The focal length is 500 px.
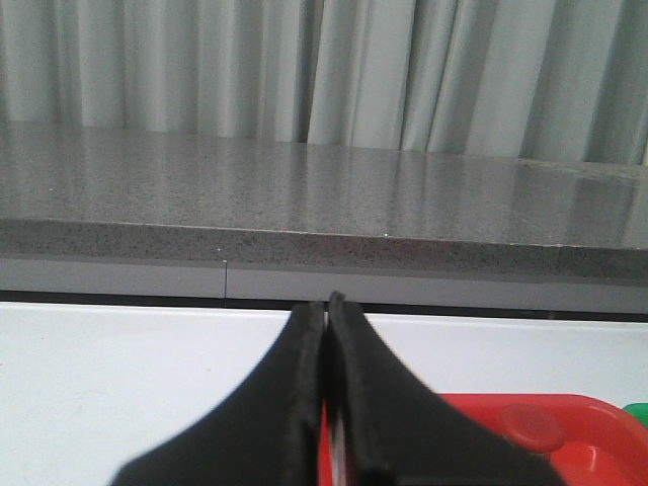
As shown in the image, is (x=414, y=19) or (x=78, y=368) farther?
(x=414, y=19)

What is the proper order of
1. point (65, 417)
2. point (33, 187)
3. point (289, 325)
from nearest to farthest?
point (289, 325), point (65, 417), point (33, 187)

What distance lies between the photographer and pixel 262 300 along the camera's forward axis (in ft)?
1.92

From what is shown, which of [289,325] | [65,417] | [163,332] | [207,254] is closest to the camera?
[289,325]

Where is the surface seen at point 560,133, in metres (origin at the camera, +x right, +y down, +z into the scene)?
(0.521, -0.193, 1.108)

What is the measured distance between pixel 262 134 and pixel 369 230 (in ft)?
2.03

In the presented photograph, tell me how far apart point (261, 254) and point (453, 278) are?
0.742 feet

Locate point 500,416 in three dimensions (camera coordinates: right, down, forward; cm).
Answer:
(13.8, 15.4, 39.3)

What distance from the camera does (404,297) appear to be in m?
0.59

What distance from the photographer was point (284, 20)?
1.04 m

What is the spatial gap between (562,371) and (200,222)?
0.41 metres

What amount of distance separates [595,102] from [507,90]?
19.1 cm

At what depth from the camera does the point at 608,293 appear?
0.61 meters

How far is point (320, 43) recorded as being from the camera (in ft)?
3.41

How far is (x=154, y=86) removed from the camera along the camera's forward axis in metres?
1.07

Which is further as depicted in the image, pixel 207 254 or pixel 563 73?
pixel 563 73

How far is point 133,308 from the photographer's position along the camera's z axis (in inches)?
21.99

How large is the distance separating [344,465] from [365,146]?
3.450 feet

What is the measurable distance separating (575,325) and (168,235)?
483 millimetres

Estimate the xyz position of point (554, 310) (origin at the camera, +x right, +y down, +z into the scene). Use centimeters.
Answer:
(28.1, 11.0, 61.3)

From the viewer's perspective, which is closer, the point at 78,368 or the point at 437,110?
the point at 78,368

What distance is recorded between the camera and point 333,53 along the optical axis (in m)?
1.05

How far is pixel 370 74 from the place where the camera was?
1.05 metres
